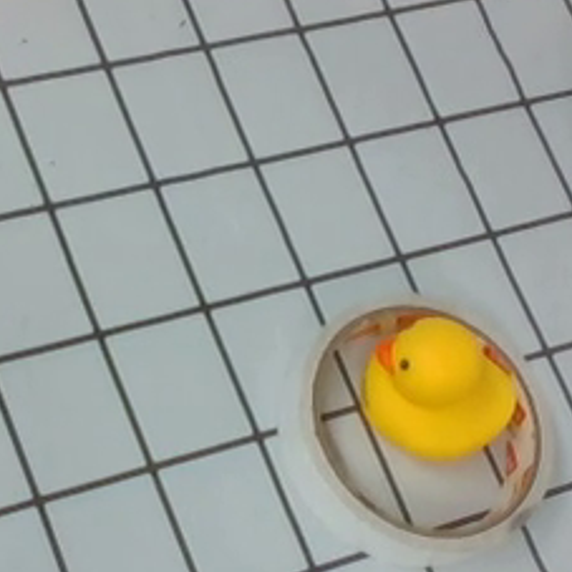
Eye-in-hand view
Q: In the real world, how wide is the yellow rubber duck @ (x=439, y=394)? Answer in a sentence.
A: For the yellow rubber duck @ (x=439, y=394), the width is 48mm.
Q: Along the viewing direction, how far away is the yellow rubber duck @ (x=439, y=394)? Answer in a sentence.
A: The yellow rubber duck @ (x=439, y=394) is at a depth of 479mm.
